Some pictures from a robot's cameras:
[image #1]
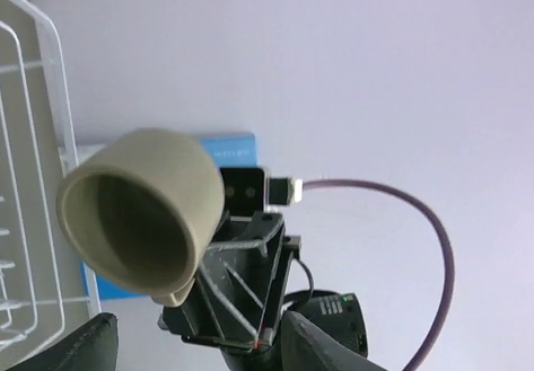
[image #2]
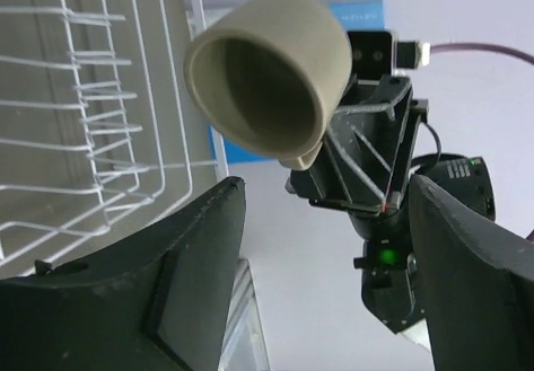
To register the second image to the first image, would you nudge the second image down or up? Down.
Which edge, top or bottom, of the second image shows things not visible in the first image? Bottom.
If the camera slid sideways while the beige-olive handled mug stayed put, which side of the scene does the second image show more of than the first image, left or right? Left.
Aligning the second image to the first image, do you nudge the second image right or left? Left.
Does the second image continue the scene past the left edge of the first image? Yes.
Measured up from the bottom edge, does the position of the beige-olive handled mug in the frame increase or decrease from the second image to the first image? Decrease.
